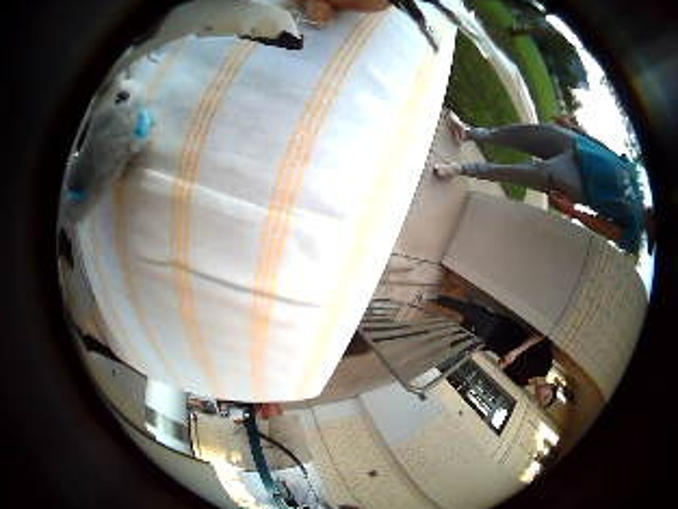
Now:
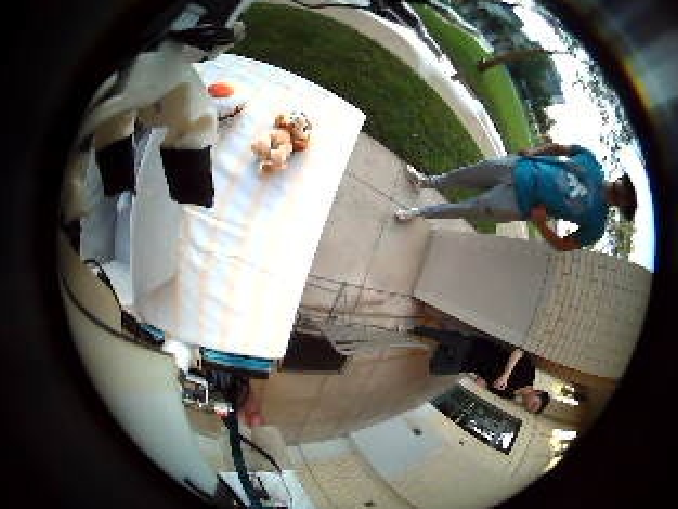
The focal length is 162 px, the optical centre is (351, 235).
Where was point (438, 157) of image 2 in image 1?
[479, 108]
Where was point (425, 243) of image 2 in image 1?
[461, 206]
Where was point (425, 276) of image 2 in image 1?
[457, 242]
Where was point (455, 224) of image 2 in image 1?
[490, 186]
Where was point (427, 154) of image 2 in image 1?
[469, 103]
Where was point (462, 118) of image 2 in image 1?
[500, 74]
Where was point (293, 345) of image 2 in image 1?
hidden
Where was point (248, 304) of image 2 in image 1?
[245, 352]
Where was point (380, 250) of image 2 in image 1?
[414, 210]
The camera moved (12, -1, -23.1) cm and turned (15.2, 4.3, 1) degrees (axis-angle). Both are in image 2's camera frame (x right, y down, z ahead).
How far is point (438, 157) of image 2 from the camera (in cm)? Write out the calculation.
Match in image 1: (479, 108)
Lens distortion: too large to triangulate
Estimated depth: about 163.1 cm
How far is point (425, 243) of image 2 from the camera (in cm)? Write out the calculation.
Match in image 1: (461, 206)
Lens distortion: too large to triangulate
Estimated depth: about 166.4 cm
